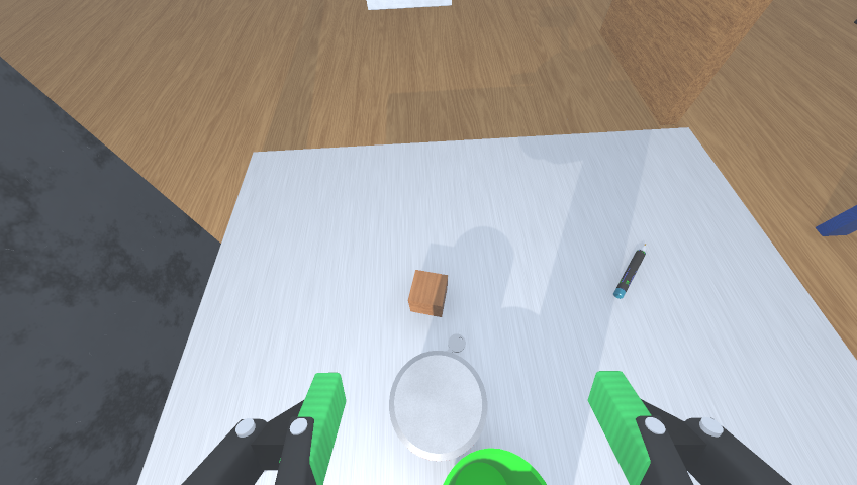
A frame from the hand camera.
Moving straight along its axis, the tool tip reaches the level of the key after 7.1 inches.
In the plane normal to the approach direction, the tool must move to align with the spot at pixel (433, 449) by 0.4 inches left and 4.2 inches down.
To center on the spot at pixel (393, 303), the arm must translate left.
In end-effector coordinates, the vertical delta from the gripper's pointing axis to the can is 3.7 inches down.
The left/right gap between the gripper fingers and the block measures 0.6 inches left.
